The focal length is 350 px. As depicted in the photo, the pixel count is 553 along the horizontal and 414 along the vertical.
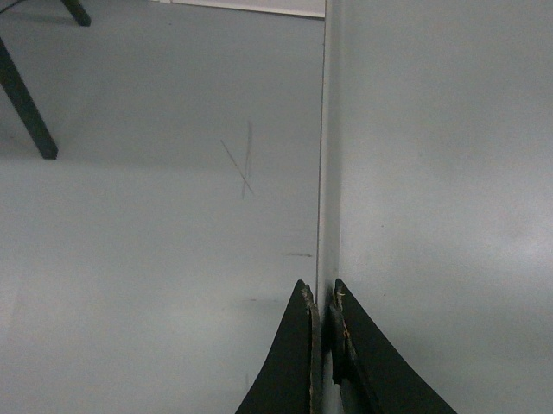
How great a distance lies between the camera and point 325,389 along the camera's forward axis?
0.294ft

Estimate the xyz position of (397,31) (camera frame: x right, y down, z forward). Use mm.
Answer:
(43, -70, 133)

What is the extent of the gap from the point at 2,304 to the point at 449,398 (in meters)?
1.093

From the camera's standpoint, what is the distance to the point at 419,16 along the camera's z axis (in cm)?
13.6

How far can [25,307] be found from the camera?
2.843ft

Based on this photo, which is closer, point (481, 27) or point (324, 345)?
point (324, 345)

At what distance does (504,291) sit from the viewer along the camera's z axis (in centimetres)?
11.1

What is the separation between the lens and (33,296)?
0.879 m

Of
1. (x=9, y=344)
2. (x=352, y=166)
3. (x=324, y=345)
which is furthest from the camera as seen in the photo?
(x=9, y=344)

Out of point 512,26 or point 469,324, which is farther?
point 512,26

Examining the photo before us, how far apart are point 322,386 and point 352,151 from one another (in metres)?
0.076

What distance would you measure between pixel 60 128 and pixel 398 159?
121.3 centimetres

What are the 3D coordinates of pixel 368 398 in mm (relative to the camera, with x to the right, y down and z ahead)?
(16, 37, 69)

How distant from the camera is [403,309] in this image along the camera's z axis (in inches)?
4.23

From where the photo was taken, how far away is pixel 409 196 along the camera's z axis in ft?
0.379

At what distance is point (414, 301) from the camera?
108mm

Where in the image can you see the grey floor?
(130, 260)
